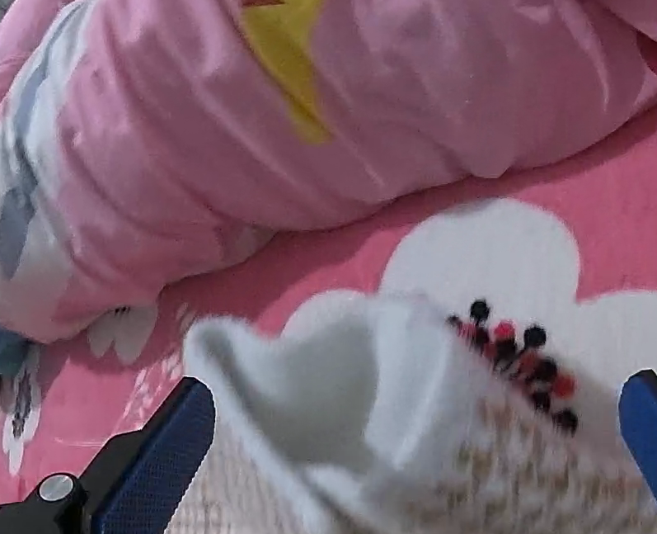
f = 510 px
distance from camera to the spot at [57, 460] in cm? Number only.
53.8

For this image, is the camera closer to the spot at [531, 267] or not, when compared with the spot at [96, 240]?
Yes

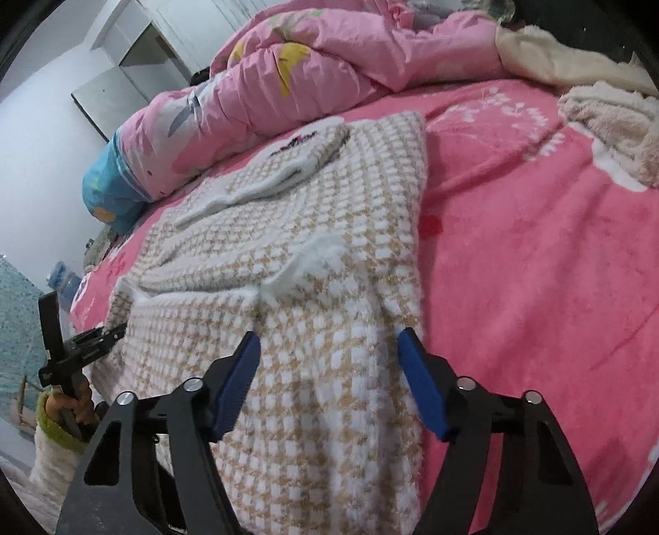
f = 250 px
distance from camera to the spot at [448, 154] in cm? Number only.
19.5

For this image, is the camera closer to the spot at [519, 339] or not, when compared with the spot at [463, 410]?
No

